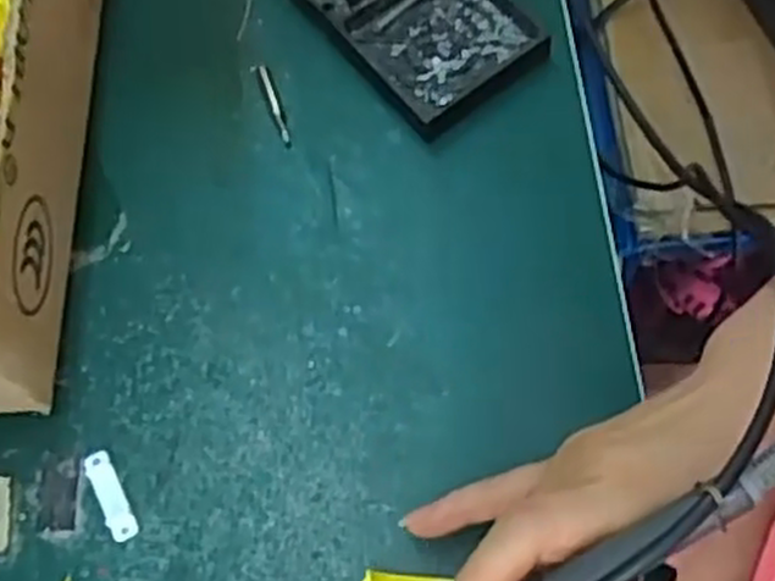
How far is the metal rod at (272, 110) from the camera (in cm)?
44.6
